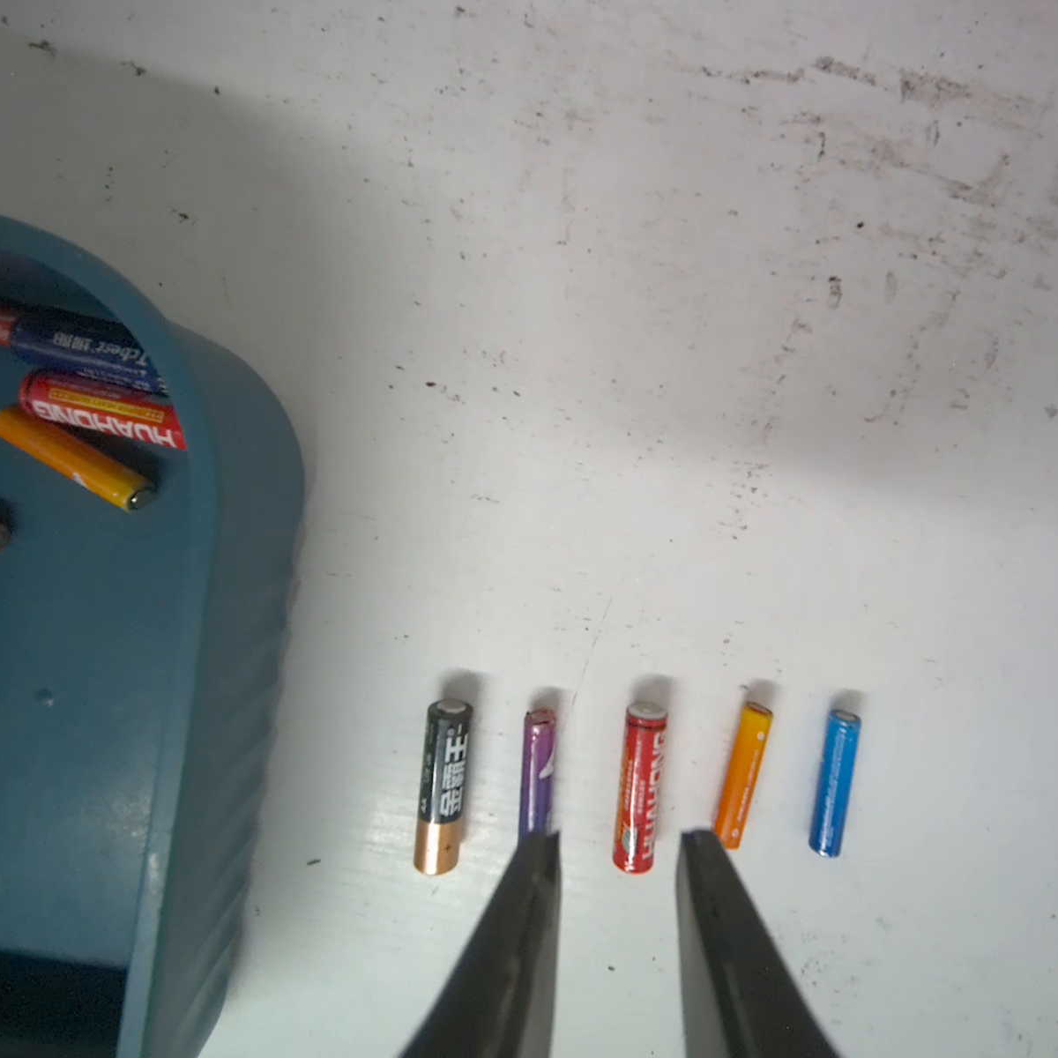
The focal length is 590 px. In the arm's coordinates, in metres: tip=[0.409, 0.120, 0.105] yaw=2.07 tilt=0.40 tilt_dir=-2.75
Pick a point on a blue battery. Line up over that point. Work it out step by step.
Blue battery: at (841, 721)
Spot straight below the gripper: (593, 674)
Gap right in the image ≈ 0.078 m
Gap up in the image ≈ -0.013 m
Image right, in the arm's axes = (cos(yaw), sin(yaw)) = (cos(2.07), sin(2.07)) = (-0.479, 0.878)
Image up, in the arm's axes = (-sin(yaw), cos(yaw)) = (-0.878, -0.479)
Move = gap right × image right + gap up × image up = 0.078 × (-0.479, 0.878) + (-0.013) × (-0.878, -0.479) = (-0.026, 0.075) m
Goal = tip + move = (0.409, 0.120) + (-0.026, 0.075) = (0.383, 0.195) m
Length of the move = √((-0.026)² + 0.075²) = 0.079 m
Lined up before the move (within 0.02 m)? 0.079 ≥ 0.02, so no
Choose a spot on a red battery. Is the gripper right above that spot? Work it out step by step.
Red battery: at (646, 718)
Spot straight below the gripper: (593, 674)
Gap right in the image ≈ 0.015 m
Gap up in the image ≈ -0.009 m
Image right, in the arm's axes = (cos(yaw), sin(yaw)) = (cos(2.07), sin(2.07)) = (-0.479, 0.878)
Image up, in the arm's axes = (-sin(yaw), cos(yaw)) = (-0.878, -0.479)
Move = gap right × image right + gap up × image up = 0.015 × (-0.479, 0.878) + (-0.009) × (-0.878, -0.479) = (0.001, 0.017) m
Goal = tip + move = (0.409, 0.120) + (0.001, 0.017) = (0.410, 0.137) m
Length of the move = √(0.001² + 0.017²) = 0.017 m
Lined up (within 0.02 m)? 0.017 < 0.02, so yes
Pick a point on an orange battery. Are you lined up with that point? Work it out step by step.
Orange battery: at (41, 438)
Spot straight below the gripper: (593, 674)
Gap right in the image ≈ -0.158 m
Gap up in the image ≈ 0.068 m
Image right, in the arm's axes = (cos(yaw), sin(yaw)) = (cos(2.07), sin(2.07)) = (-0.479, 0.878)
Image up, in the arm's axes = (-sin(yaw), cos(yaw)) = (-0.878, -0.479)
Move = gap right × image right + gap up × image up = -0.158 × (-0.479, 0.878) + 0.068 × (-0.878, -0.479) = (0.016, -0.171) m
Goal = tip + move = (0.409, 0.120) + (0.016, -0.171) = (0.425, -0.051) m
Length of the move = √(0.016² + (-0.171)²) = 0.172 m
Lined up (within 0.02 m)? 0.172 ≥ 0.02, so no
